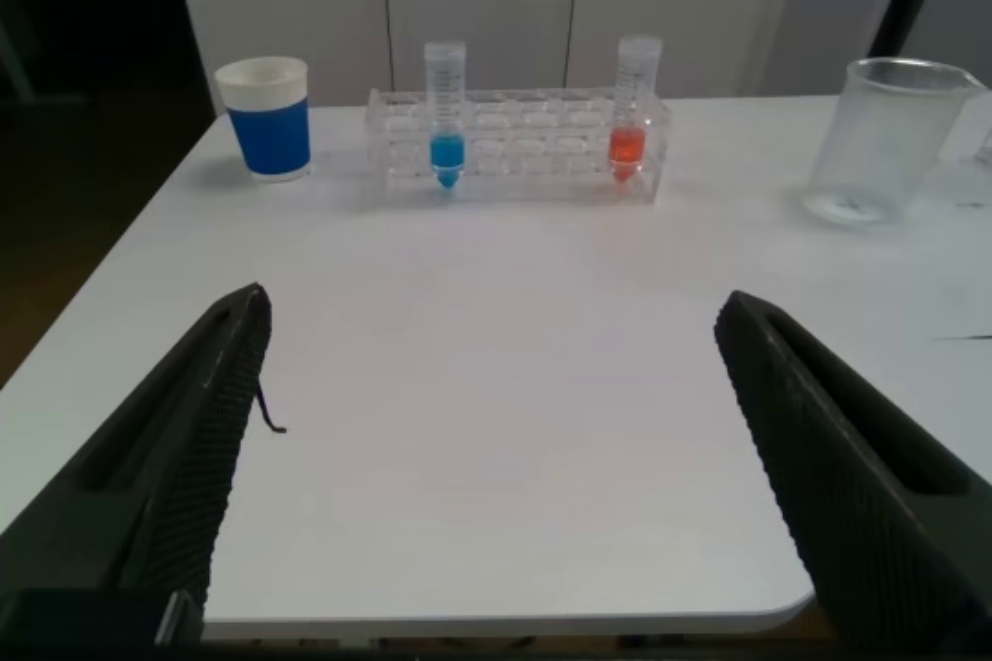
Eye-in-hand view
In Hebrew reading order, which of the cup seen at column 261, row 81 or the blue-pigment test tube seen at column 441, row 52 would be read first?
the blue-pigment test tube
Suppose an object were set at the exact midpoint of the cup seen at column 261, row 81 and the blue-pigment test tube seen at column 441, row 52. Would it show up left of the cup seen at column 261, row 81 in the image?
no
